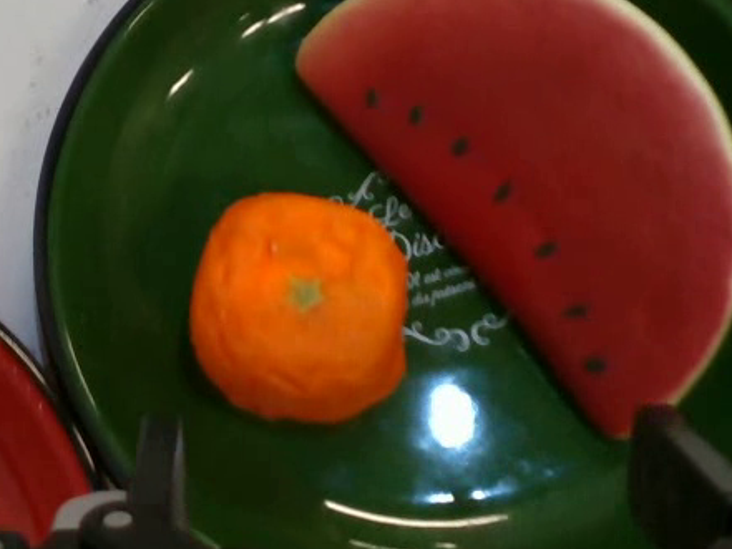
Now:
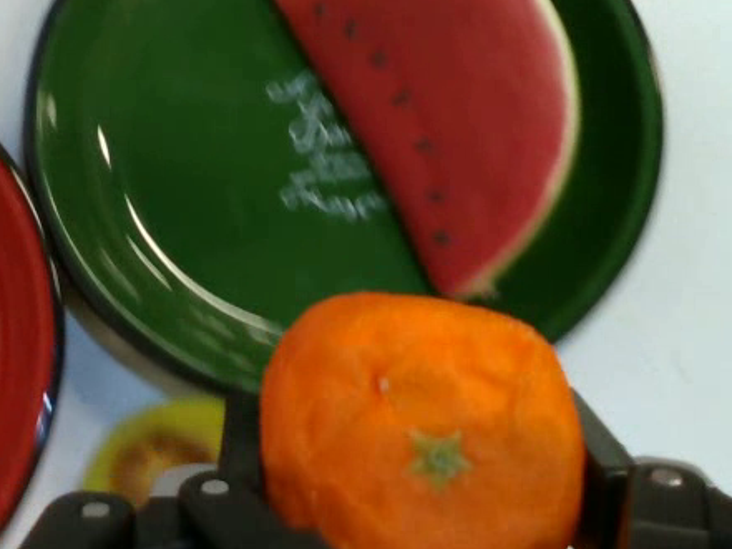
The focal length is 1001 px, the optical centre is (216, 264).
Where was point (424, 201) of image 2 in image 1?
[558, 322]
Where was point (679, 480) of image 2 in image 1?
out of view
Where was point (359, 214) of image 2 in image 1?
[474, 342]
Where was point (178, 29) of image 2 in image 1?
[207, 146]
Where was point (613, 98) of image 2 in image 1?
out of view
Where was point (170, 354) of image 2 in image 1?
out of view
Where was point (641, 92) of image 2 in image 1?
out of view
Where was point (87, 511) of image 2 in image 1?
on the gripper
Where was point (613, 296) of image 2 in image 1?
out of view
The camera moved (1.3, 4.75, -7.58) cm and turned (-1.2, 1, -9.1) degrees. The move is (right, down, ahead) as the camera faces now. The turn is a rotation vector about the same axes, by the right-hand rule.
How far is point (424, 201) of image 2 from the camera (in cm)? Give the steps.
In image 1: (558, 322)
Lens distortion: small
Corrected for the turn = (558, 322) rotated by (1.2, -1, 9.1) degrees = (526, 352)
Parallax in y = 352 - 201 = 151 px
Pixels from centre = 352 - 264 = 88 px
Depth = (focal length * move down - pixels from centre * move ahead) / parallax = (1001 * 4.75 - 88 * (-7.58)) / 151 = (4754.75 - (-667.04)) / 151 = 5421.79 / 151 = 35.9 cm
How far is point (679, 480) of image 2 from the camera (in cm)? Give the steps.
In image 1: out of view, so can't triangulate
Depth by eye: about 13.7 cm
